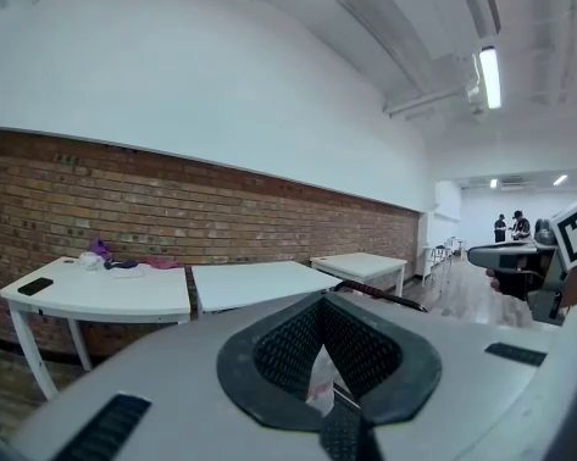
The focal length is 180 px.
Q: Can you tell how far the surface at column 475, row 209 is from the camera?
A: approximately 4223 mm
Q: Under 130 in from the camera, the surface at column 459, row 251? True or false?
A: false
